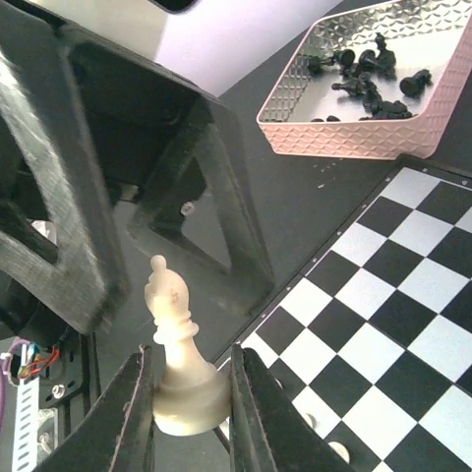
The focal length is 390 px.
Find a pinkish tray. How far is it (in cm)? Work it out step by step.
Pixel: (434, 34)
Edge pixels: (278, 79), (466, 79)
Size in the image = 466 - 278 = 188 px
Actual size ~ 18.5 cm
Depth = focal length * actual size / size in the image = 390 * 18.5 / 188 = 38.4 cm
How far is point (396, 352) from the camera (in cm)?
25.7
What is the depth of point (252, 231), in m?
0.117
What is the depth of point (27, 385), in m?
0.479
